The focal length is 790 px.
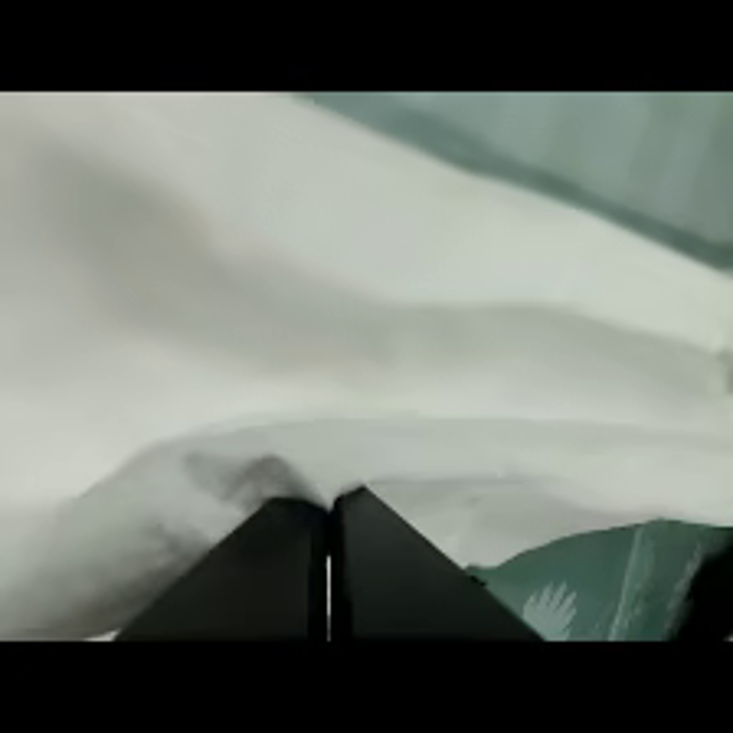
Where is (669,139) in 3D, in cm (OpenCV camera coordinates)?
(16.8, -12.4, 40.4)

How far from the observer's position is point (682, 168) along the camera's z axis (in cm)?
42.3

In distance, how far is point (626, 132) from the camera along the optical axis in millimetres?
375

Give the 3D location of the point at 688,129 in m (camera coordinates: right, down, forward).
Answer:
(0.183, -0.132, 0.414)

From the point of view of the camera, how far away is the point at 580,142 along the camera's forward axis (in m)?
0.353

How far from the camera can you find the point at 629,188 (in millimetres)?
394

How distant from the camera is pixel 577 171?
0.359 m

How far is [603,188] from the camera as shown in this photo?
37.8 cm

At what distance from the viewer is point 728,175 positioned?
1.516 feet

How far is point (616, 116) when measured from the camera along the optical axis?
365mm

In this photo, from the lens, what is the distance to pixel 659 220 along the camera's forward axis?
425 mm
